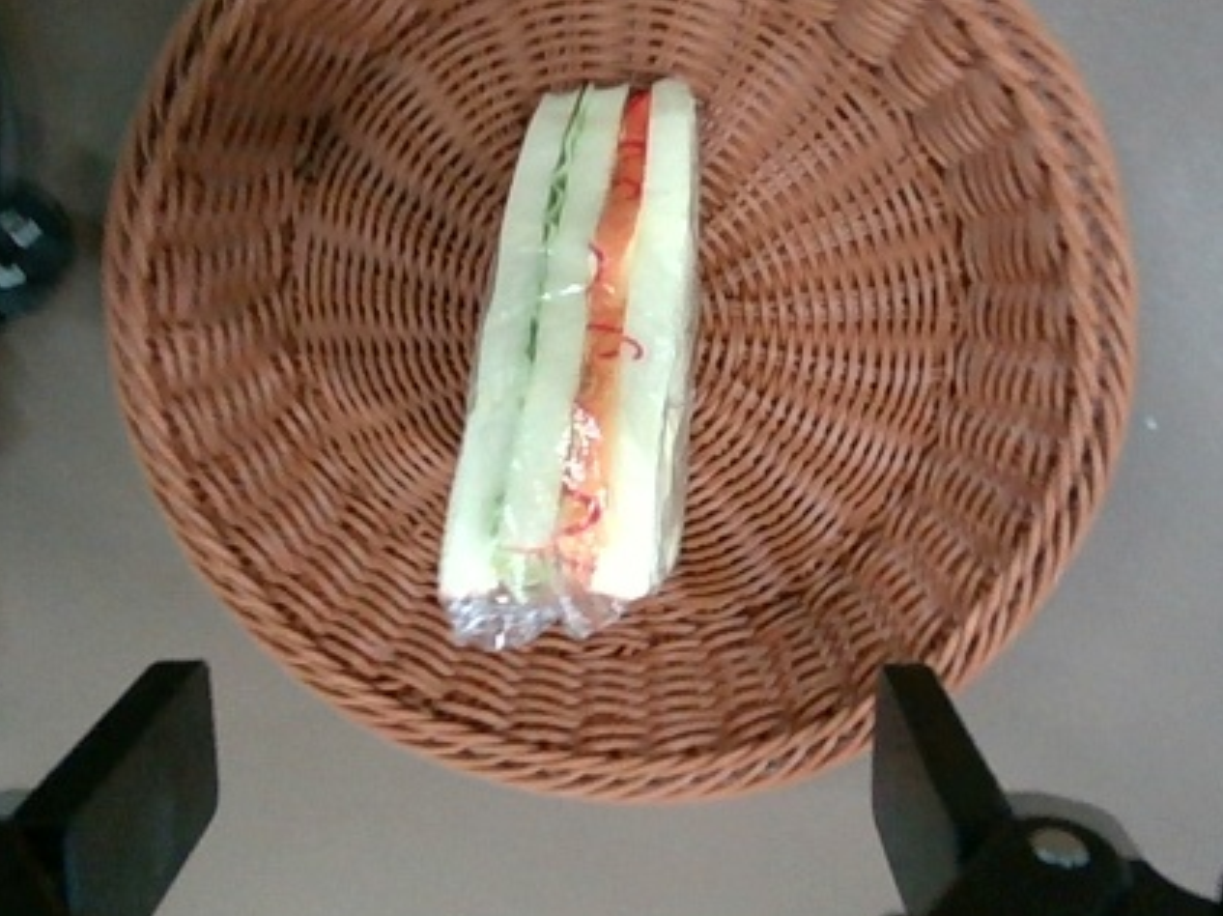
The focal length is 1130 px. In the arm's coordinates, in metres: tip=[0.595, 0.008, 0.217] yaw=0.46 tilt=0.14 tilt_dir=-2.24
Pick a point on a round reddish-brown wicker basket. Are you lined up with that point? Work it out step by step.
Round reddish-brown wicker basket: at (282, 131)
Where the gripper would land: (636, 444)
Offset right in the picture ≈ -0.120 m
Offset up in the picture ≈ 0.067 m
Picture right, in the arm's axes = (cos(yaw), sin(yaw)) = (cos(0.46), sin(0.46)) = (0.896, 0.444)
Picture up, in the arm's axes = (-sin(yaw), cos(yaw)) = (-0.444, 0.896)
Move = offset right * picture right + offset up * picture up = -0.120 * (0.896, 0.444) + 0.067 * (-0.444, 0.896) = (-0.137, 0.007) m
Target = tip + move = (0.595, 0.008) + (-0.137, 0.007) = (0.458, 0.015) m
Distance to move = sqrt((-0.137)^2 + 0.007^2) = 0.137 m
Lined up (within 0.02 m)? 0.137 >= 0.02, so no
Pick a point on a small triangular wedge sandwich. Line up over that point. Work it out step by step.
Small triangular wedge sandwich: at (575, 369)
Where the gripper would land: (636, 444)
Offset right in the picture ≈ -0.017 m
Offset up in the picture ≈ 0.014 m
Picture right, in the arm's axes = (cos(yaw), sin(yaw)) = (cos(0.46), sin(0.46)) = (0.896, 0.444)
Picture up, in the arm's axes = (-sin(yaw), cos(yaw)) = (-0.444, 0.896)
Move = offset right * picture right + offset up * picture up = -0.017 * (0.896, 0.444) + 0.014 * (-0.444, 0.896) = (-0.021, 0.005) m
Target = tip + move = (0.595, 0.008) + (-0.021, 0.005) = (0.574, 0.013) m
Distance to move = sqrt((-0.021)^2 + 0.005^2) = 0.022 m
Lined up to begin with (within 0.02 m)? 0.022 >= 0.02, so no
